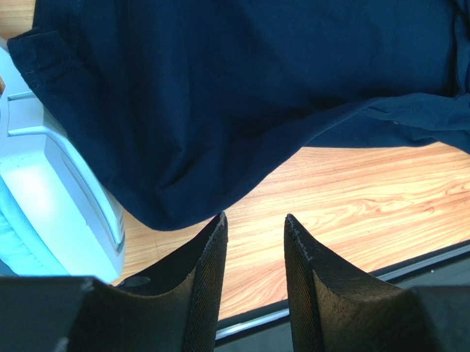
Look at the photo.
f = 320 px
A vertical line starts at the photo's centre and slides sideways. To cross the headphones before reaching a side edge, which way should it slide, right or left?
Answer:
left
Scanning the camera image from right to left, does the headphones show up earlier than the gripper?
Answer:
no
